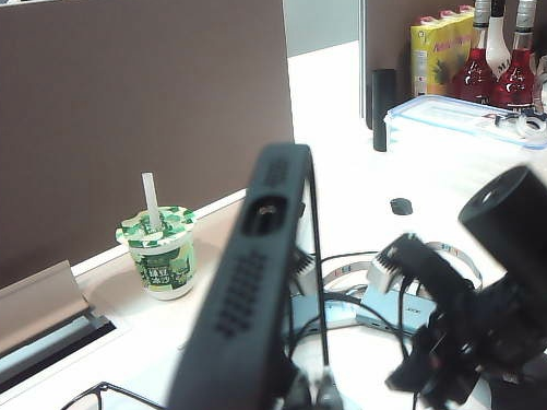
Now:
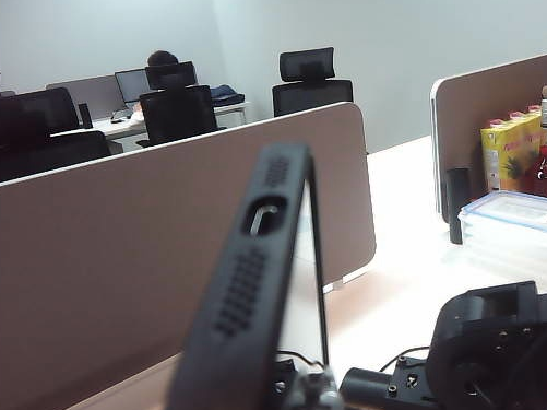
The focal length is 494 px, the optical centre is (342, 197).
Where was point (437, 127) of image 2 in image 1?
[365, 19]
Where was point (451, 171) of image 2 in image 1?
[378, 71]
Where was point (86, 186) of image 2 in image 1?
out of view
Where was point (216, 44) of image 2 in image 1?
out of view
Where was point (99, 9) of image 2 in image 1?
out of view
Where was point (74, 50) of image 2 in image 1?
out of view
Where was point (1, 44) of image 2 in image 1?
out of view
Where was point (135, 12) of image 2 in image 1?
out of view
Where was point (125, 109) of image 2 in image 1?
out of view
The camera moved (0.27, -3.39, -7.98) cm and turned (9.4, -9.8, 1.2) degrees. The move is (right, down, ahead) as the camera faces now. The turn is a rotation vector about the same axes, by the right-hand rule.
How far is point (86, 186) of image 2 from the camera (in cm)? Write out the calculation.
Match in image 1: out of view, so can't triangulate
Depth ≈ 63.6 cm
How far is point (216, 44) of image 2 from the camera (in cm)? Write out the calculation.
Match in image 1: out of view, so can't triangulate
Depth ≈ 497.7 cm
